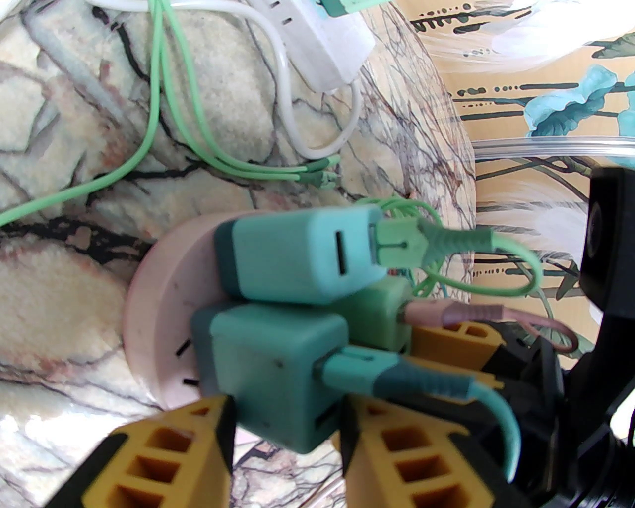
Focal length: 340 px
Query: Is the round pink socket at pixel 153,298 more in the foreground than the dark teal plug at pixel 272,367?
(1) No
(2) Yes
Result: 1
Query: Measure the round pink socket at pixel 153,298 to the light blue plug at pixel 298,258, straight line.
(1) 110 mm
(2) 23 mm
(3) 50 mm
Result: 3
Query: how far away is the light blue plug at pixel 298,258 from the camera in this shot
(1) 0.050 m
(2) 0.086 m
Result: 2
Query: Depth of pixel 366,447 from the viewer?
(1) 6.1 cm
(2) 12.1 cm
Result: 1
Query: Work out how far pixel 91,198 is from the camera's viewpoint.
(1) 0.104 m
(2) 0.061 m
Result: 1
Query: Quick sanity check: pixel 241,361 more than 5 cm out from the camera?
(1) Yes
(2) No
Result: 1
